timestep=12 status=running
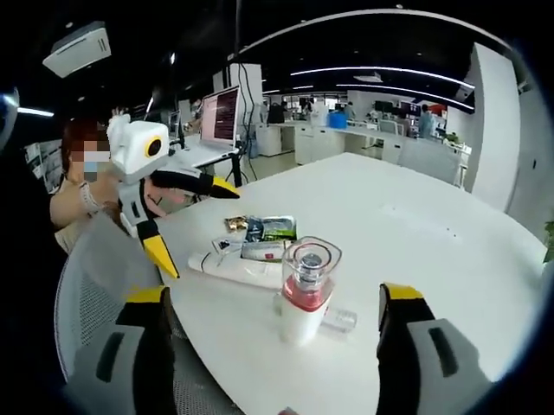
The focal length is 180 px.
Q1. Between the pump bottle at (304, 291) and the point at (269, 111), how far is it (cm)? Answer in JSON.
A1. {"estimate_cm": 371.2}

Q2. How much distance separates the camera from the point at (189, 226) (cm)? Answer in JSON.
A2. {"estimate_cm": 45.5}

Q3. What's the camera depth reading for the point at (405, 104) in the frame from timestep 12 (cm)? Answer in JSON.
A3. {"estimate_cm": 305.7}

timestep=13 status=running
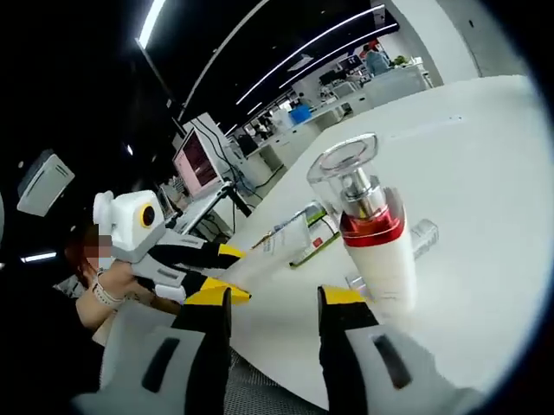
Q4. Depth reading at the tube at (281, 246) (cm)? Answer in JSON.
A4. {"estimate_cm": 15.9}

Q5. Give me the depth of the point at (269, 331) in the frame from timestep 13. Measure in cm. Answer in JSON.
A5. {"estimate_cm": 20.7}

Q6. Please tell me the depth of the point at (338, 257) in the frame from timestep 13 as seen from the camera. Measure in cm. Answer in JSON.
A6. {"estimate_cm": 24.6}

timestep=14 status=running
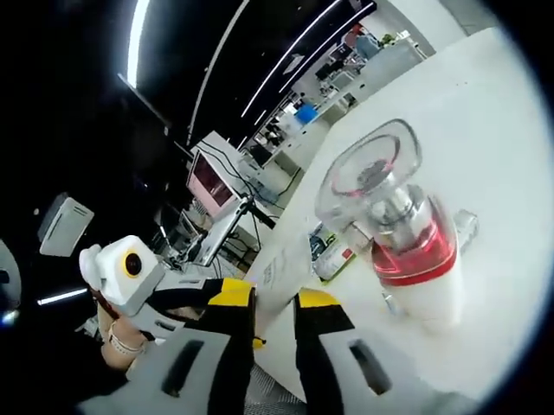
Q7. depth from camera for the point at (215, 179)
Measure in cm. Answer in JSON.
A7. {"estimate_cm": 60.3}

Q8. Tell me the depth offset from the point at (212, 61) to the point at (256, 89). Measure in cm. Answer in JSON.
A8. {"estimate_cm": 192.0}

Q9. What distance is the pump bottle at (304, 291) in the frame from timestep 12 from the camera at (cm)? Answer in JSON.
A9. {"estimate_cm": 13.2}

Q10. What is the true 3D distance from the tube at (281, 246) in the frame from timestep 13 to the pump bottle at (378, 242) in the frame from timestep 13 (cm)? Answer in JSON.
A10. {"estimate_cm": 9.2}

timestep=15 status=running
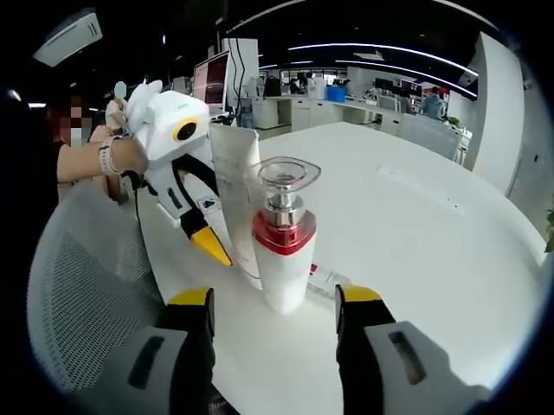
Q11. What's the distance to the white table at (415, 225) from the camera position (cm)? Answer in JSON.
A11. {"estimate_cm": 27.7}

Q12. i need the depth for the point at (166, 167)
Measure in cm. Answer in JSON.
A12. {"estimate_cm": 16.6}

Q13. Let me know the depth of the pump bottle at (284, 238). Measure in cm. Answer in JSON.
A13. {"estimate_cm": 11.0}

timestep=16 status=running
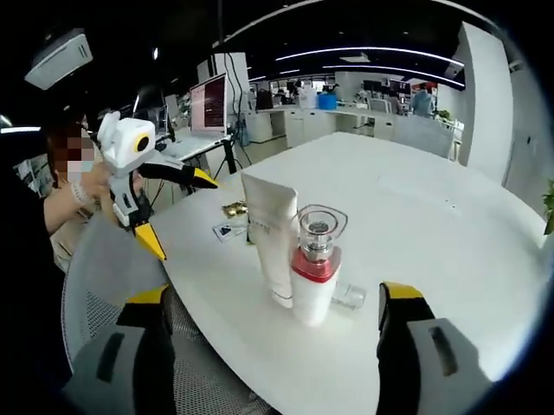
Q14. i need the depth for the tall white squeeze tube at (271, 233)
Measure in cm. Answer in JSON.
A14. {"estimate_cm": 15.9}

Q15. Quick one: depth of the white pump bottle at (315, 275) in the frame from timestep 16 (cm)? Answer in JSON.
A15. {"estimate_cm": 13.6}

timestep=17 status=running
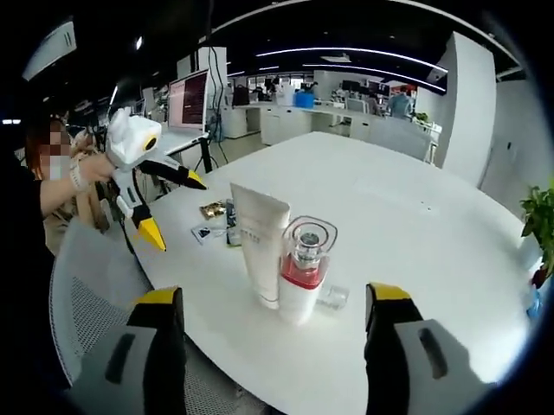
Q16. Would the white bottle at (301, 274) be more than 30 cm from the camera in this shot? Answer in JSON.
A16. {"estimate": false}

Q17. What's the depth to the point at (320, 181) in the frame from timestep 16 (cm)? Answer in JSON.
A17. {"estimate_cm": 52.6}

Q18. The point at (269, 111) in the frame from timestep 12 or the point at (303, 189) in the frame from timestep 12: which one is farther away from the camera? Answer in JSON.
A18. {"estimate": "point at (269, 111) in the frame from timestep 12"}

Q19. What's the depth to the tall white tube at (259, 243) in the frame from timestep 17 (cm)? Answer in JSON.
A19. {"estimate_cm": 16.2}

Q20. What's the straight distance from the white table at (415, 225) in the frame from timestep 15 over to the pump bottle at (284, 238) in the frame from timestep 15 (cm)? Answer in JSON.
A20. {"estimate_cm": 31.7}

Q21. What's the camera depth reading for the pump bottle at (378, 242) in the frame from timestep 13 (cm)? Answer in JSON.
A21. {"estimate_cm": 8.3}

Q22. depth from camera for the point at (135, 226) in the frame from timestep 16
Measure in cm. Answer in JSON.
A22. {"estimate_cm": 16.6}

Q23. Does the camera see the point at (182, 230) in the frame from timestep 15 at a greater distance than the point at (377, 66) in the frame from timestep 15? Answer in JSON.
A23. {"estimate": false}

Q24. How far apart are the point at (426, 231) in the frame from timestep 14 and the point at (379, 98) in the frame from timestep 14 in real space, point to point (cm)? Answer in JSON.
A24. {"estimate_cm": 87.8}

